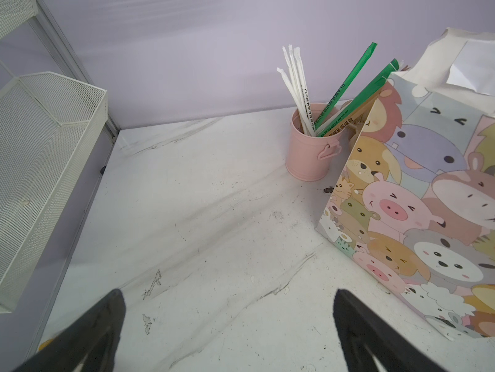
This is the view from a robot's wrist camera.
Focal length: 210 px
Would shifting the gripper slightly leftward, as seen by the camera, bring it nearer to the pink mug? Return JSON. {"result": "no"}
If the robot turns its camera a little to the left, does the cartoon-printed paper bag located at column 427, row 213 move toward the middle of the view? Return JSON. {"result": "no"}
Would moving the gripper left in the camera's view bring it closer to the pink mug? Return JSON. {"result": "no"}
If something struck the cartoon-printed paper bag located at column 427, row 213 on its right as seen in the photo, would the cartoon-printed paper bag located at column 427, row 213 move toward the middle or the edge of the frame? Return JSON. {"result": "the middle"}
